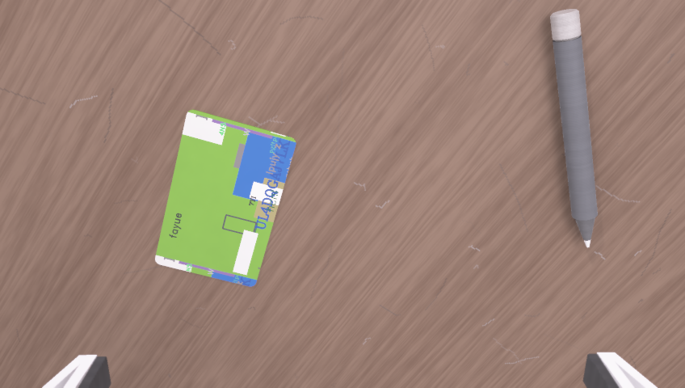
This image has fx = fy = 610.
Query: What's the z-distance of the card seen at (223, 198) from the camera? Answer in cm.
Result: around 31 centimeters
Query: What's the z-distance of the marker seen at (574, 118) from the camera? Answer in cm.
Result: around 29 centimeters
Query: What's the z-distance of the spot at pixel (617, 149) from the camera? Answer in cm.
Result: around 31 centimeters
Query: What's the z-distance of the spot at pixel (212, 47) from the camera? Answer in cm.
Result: around 28 centimeters
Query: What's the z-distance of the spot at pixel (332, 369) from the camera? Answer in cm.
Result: around 35 centimeters
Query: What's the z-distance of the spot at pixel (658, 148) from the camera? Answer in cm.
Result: around 31 centimeters
